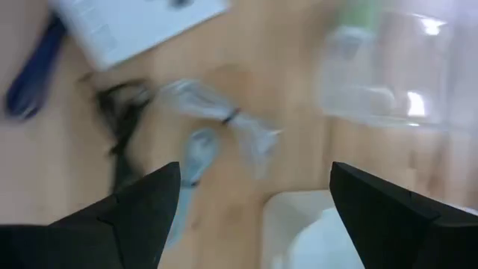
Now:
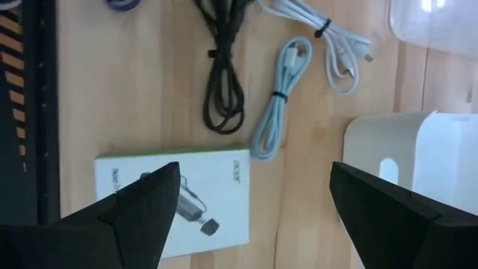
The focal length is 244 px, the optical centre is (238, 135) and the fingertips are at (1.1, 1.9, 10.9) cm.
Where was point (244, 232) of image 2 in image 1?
out of view
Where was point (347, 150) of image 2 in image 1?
[267, 224]
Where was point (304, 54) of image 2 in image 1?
[210, 143]
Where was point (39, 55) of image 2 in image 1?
out of view
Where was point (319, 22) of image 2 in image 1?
[223, 114]
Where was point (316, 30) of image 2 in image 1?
[221, 120]
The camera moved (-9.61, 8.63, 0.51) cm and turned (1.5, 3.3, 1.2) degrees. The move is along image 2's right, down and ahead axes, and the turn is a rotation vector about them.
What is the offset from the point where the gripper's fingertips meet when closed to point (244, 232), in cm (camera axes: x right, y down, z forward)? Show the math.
Same point in image 1: out of view, so can't triangulate
Depth by eye: about 21.1 cm
Right of the camera = (x - centre x) * depth / focal length = (244 - 238) * 21.1 / 244 = 0.5 cm
Down from the camera = (y - centre y) * depth / focal length = (232 - 135) * 21.1 / 244 = 8.4 cm
Offset = (right, down, depth) - fingertips = (0.5, 8.4, 21.1) - (1.1, 1.9, 10.9) = (-0.6, 6.5, 10.2) cm
Between the fingers? no
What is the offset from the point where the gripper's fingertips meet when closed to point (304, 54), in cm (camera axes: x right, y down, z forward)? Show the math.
Same point in image 1: (210, 143)
Lens distortion: small
With the camera's turn undone = (210, 143) rotated by (-1.5, -3.3, -1.2) degrees = (196, 150)
Disparity in x = 196 - 304 = -108 px
Pixels from centre = 196 - 238 = -42 px
Depth = (focal length * move right - pixels from centre * move ahead) / disparity = (244 * (-9.61) - (-42) * 0.51) / (-108) = (-2344.84 - (-21.42)) / (-108) = -2323.42 / (-108) = 21.5 cm
Right of the camera = (x - centre x) * depth / focal length = (304 - 238) * 21.5 / 244 = 5.8 cm
Down from the camera = (y - centre y) * depth / focal length = (54 - 135) * 21.5 / 244 = -7.1 cm
Offset = (right, down, depth) - fingertips = (5.8, -7.1, 21.5) - (1.1, 1.9, 10.9) = (4.7, -9.0, 10.6) cm
Between the fingers? no
